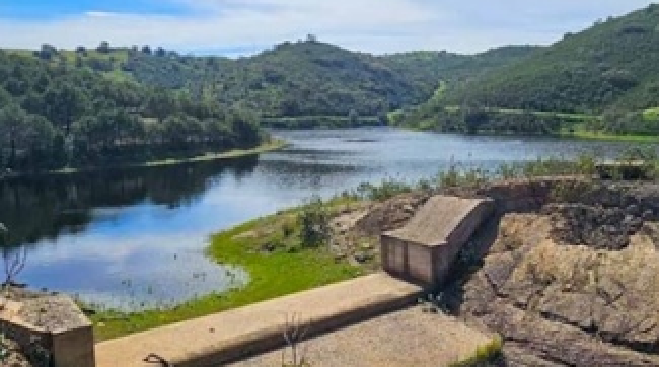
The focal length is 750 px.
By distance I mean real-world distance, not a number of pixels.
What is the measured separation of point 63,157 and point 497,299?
169 ft

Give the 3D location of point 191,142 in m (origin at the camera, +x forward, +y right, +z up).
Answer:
(77.51, -14.03, 4.17)

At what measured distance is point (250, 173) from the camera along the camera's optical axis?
66.5 metres

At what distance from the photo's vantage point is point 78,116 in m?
73.9

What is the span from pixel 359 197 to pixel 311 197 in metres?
11.9

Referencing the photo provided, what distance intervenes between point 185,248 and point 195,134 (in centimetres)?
4204

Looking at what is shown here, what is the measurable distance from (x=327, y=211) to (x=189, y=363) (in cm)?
1622

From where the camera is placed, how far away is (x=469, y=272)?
25763 millimetres

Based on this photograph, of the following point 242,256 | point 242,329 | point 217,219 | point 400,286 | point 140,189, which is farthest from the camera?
point 140,189

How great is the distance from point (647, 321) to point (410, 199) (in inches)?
512

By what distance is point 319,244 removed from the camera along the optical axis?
32.1m

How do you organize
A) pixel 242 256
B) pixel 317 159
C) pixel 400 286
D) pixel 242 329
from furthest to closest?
pixel 317 159 > pixel 242 256 > pixel 400 286 > pixel 242 329

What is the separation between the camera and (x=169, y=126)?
7593cm

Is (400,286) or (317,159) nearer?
(400,286)

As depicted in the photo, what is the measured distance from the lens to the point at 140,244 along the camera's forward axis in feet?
127

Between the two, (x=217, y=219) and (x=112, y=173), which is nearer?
(x=217, y=219)

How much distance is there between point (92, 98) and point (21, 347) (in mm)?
64286

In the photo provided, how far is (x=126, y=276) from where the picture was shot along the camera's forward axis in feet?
106

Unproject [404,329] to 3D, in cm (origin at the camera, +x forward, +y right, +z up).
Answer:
(2274, 228, -440)

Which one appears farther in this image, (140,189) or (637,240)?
(140,189)

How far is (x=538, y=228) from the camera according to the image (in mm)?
26093

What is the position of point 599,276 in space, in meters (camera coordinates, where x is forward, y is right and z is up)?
(22.72, 8.27, -2.86)

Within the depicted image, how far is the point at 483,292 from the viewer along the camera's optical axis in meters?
24.5
